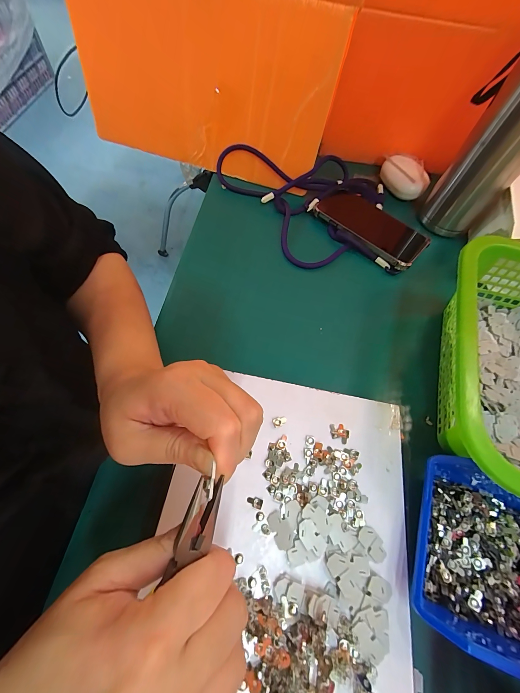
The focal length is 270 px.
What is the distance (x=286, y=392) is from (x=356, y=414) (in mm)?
73

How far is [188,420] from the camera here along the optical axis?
13.7 centimetres

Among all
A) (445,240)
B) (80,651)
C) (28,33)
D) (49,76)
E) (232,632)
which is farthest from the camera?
(49,76)

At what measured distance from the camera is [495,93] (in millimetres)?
316

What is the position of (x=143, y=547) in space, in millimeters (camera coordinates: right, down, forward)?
(-60, 104, 140)

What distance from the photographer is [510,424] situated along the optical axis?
276 mm

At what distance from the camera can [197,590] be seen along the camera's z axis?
0.12 m

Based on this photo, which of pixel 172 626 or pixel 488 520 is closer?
pixel 172 626

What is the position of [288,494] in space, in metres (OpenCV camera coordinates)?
(0.025, 0.127, 0.232)

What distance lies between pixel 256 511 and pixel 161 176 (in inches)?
68.94

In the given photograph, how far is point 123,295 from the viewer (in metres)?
0.27

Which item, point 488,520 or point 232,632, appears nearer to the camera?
point 232,632

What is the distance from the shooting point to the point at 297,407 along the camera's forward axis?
26.9 cm

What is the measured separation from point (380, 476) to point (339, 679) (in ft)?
0.45

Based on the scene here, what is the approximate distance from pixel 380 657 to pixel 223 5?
0.66m

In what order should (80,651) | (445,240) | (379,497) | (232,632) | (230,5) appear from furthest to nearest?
(445,240), (230,5), (379,497), (232,632), (80,651)

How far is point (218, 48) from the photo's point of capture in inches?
14.23

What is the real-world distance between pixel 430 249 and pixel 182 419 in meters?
0.46

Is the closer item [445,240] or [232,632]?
[232,632]

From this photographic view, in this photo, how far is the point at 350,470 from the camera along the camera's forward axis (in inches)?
9.66

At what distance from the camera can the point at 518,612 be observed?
0.21 meters

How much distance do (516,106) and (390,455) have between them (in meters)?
0.40

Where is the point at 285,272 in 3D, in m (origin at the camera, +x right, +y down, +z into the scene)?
(0.036, -0.105, 0.383)
